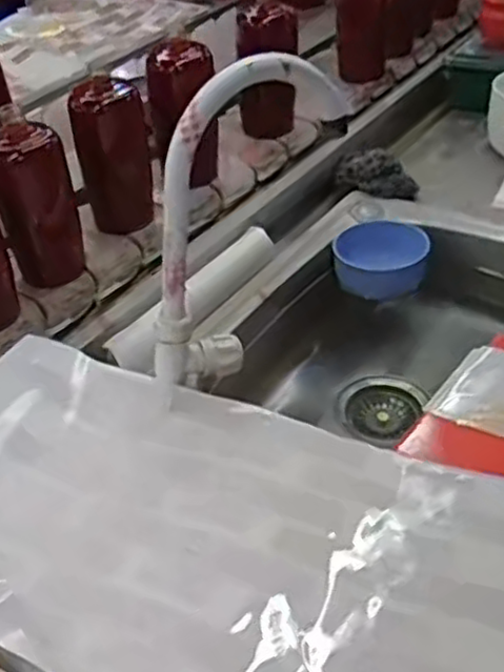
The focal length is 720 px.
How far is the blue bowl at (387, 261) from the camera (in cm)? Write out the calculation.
Edge pixels: (331, 251), (431, 251)
Actual size ≈ 12.0 cm
Size in pixels = 431 − 331 = 100 px
Distance = focal length × actual size ÷ size in pixels = 720 × 12.0 ÷ 100 = 86.4 cm
